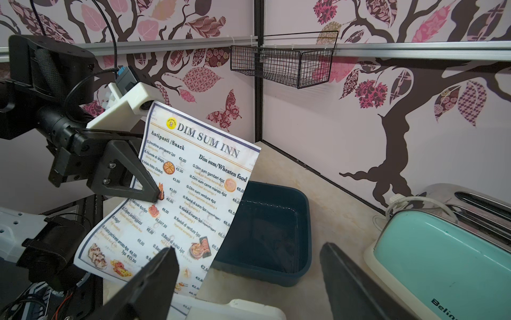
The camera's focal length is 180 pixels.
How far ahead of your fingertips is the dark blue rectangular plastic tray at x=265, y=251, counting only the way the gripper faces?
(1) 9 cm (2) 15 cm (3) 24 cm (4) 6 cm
(3) 24 cm
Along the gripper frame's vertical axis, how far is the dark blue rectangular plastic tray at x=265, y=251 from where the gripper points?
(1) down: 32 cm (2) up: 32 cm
(1) down: 32 cm
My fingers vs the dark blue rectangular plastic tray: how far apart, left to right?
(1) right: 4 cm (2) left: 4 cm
(1) right: 4 cm
